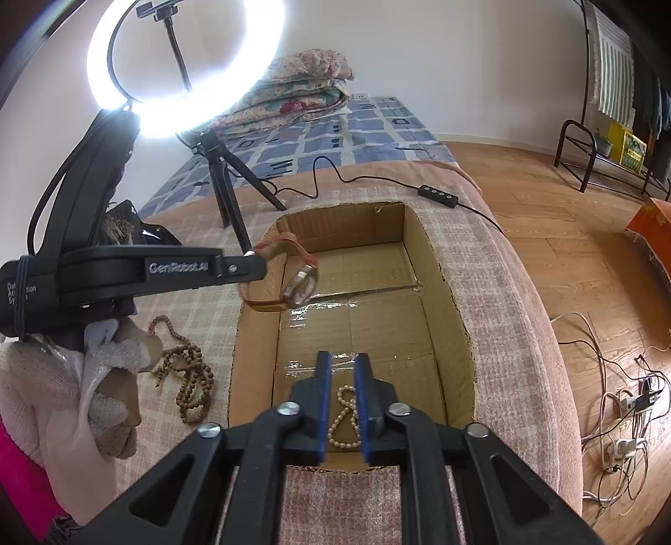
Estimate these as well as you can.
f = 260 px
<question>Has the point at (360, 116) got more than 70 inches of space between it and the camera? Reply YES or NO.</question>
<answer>NO</answer>
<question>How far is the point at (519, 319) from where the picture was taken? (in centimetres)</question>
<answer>22.8 centimetres</answer>
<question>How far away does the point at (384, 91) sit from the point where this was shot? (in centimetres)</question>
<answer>114.6 centimetres</answer>
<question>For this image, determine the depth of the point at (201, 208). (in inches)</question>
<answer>19.8 inches</answer>
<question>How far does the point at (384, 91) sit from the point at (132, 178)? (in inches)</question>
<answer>53.4 inches</answer>
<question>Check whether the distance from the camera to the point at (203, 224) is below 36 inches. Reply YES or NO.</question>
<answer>YES</answer>
